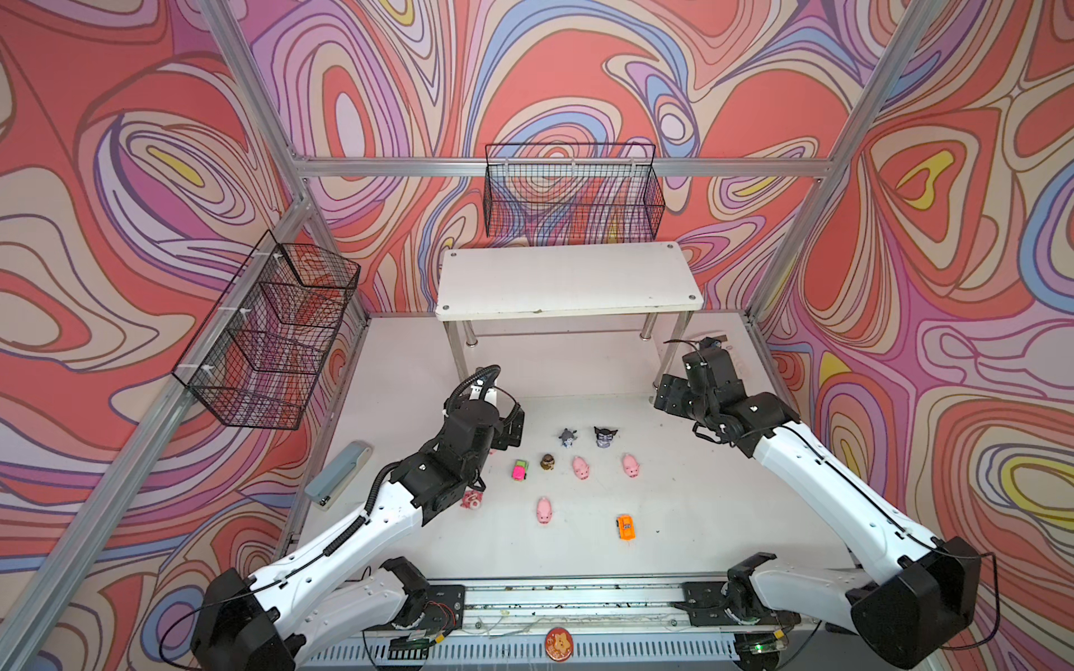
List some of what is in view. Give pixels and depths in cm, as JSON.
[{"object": "pink green toy car", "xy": [519, 469], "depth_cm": 89.8}, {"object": "orange toy car", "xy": [624, 523], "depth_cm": 82.4}, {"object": "dark purple figure toy", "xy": [604, 436], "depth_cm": 91.8}, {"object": "grey stapler", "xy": [342, 470], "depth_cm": 87.0}, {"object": "grey shark toy", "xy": [567, 437], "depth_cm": 93.7}]
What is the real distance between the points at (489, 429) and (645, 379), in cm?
54.1
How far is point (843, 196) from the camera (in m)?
0.913
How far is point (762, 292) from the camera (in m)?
1.192
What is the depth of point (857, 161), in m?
0.867
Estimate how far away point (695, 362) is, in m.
0.615
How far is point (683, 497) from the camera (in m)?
0.888
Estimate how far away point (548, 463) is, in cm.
89.8
